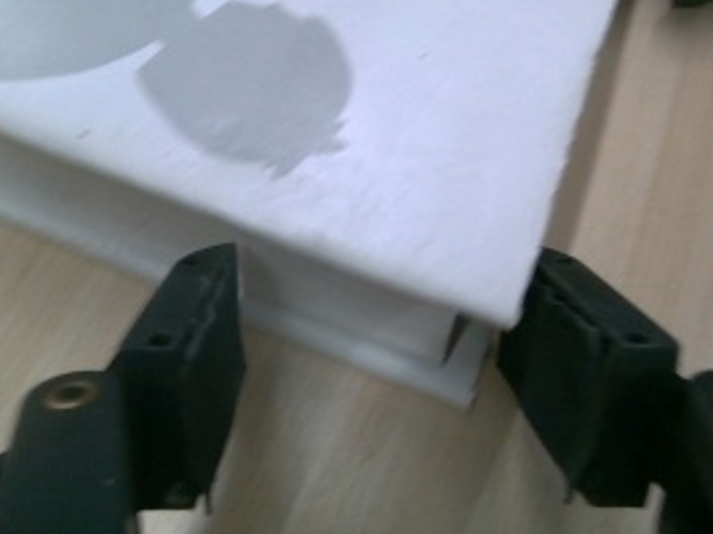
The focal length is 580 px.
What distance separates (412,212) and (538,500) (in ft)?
0.188

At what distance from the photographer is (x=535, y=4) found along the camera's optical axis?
0.101m

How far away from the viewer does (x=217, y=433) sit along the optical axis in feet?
0.261

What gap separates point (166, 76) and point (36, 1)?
30 millimetres

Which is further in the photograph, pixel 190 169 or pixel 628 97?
pixel 628 97

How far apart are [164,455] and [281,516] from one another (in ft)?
0.126

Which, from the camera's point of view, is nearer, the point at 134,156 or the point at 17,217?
the point at 134,156

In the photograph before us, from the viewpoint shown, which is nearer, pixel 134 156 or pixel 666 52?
pixel 134 156

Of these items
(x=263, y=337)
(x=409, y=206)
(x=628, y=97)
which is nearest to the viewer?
(x=409, y=206)

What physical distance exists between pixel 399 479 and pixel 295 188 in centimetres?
5.5

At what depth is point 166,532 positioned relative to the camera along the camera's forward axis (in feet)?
0.324

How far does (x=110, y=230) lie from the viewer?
11.3 centimetres

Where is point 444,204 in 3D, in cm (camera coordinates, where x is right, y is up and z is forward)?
(1.2, 0.9, 8.4)

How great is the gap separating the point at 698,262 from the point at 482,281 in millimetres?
69

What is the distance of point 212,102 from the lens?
0.089 m

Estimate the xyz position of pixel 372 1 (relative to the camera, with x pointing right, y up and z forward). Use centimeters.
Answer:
(0.3, 4.6, 10.0)

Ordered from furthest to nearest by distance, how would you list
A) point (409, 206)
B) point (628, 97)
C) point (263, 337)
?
point (628, 97)
point (263, 337)
point (409, 206)

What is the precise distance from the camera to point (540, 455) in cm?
10.7

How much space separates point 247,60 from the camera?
0.306 feet

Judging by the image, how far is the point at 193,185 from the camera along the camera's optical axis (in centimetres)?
8.3

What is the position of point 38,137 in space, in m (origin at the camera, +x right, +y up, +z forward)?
(-0.049, 0.020, 0.085)

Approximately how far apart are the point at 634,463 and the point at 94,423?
64 mm

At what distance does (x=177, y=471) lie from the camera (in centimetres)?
7.0
